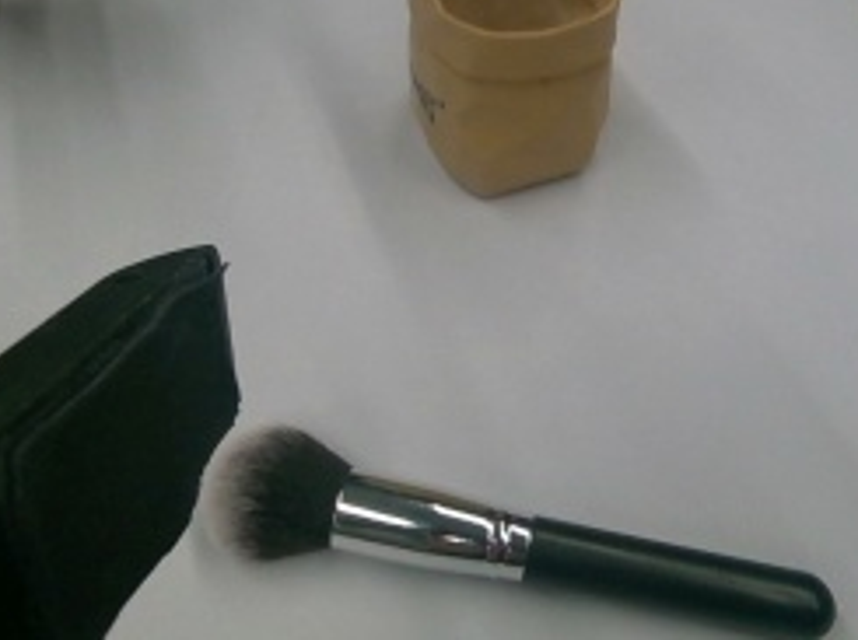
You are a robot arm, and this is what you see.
* **the silver ferrule depth (from camera) (millimeters):** 193
* **the silver ferrule major axis length (millimeters):** 49
